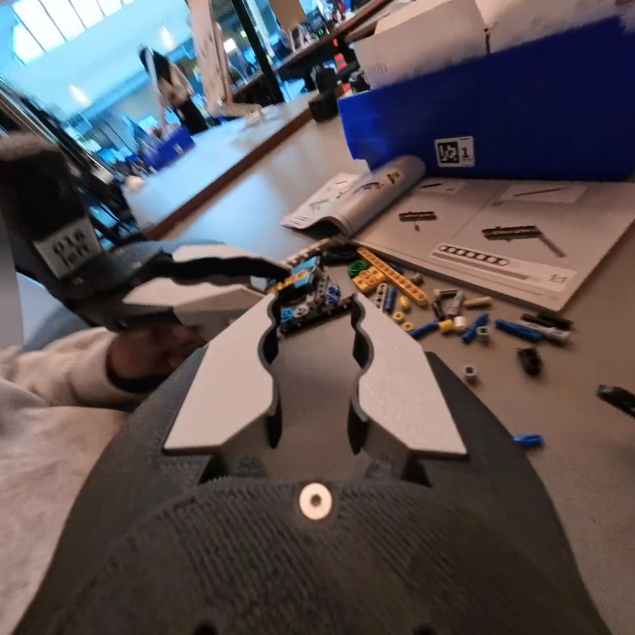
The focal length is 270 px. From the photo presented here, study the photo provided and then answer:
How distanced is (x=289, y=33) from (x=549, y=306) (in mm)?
3164

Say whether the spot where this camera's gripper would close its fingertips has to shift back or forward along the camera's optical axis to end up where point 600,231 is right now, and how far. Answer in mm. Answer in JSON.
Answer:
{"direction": "forward", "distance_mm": 24}

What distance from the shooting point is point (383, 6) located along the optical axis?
6.398ft

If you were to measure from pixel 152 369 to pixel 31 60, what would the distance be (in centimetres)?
642.1

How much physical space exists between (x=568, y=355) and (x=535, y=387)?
2.6 centimetres

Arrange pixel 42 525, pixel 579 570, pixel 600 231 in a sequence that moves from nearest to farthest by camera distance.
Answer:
pixel 579 570
pixel 42 525
pixel 600 231

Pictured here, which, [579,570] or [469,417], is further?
[579,570]

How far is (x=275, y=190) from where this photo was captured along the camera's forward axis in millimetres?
537

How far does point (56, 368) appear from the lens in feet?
0.836

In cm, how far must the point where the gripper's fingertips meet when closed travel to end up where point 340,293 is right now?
11.0

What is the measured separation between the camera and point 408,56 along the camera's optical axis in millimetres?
233

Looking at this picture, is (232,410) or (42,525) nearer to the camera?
(232,410)

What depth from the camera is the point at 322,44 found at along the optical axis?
6.931 feet

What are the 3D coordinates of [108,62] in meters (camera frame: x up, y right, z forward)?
(3.955, -3.243, 4.130)

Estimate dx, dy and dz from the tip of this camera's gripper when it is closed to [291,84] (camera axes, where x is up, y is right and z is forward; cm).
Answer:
(330.2, -37.5, 364.5)

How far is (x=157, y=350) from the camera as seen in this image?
0.695 ft

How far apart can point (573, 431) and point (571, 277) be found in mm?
96

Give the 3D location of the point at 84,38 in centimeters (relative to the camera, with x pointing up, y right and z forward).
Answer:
(411.7, -343.8, 393.7)

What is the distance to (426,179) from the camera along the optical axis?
1.014 feet

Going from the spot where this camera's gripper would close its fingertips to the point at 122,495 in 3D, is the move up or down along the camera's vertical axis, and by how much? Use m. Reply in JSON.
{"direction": "down", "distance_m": 0.051}

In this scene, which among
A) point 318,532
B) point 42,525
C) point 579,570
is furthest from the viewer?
point 42,525

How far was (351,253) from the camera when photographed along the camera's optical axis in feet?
0.926

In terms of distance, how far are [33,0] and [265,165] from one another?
603.5 cm

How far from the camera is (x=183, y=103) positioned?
2.404 m

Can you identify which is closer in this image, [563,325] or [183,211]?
[563,325]

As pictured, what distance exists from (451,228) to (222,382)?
0.790 ft

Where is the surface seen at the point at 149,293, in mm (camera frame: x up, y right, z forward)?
(15, -109, 173)
